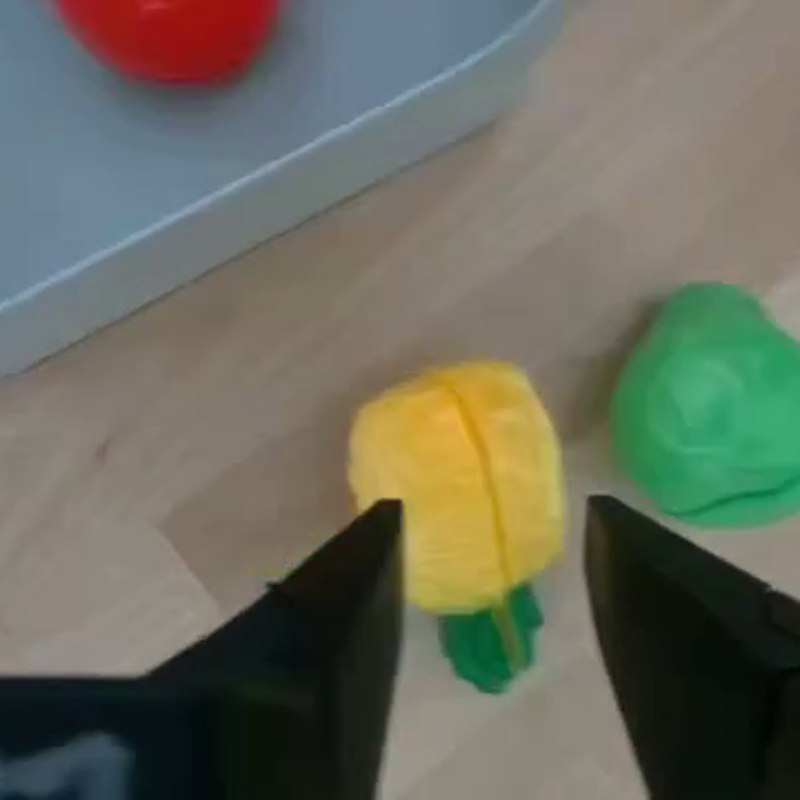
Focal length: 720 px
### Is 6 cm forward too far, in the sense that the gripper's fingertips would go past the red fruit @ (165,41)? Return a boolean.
False

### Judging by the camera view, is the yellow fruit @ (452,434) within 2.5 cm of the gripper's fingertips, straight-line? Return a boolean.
False

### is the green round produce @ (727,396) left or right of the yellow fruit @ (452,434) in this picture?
right

